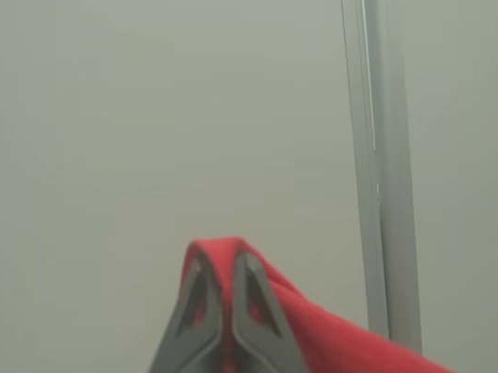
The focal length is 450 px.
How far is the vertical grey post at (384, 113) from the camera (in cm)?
51.8
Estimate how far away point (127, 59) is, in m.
0.435
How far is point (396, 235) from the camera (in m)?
0.514
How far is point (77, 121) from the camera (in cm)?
43.4
